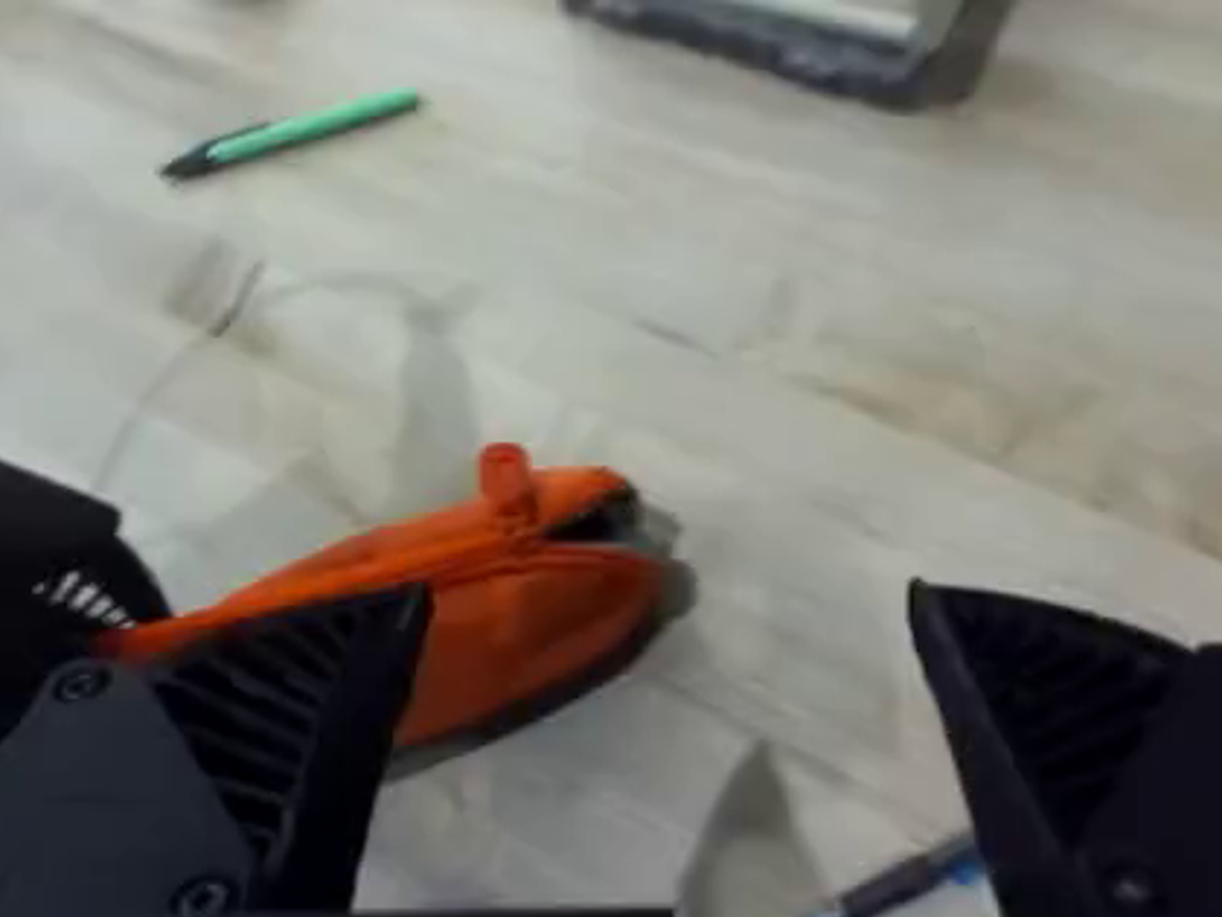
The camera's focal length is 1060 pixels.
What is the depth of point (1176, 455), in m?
0.395
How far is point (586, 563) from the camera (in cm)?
35.8
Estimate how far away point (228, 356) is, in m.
0.515
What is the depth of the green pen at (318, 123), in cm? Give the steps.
True span ≈ 14.3 cm
Edge pixels: (160, 170), (417, 94)
Apparent span = √((417 - 160)² + (170 - 94)²) = 268 px
Depth = focal length · true span / apparent span = 1060 · 14.3 / 268 = 56.6 cm
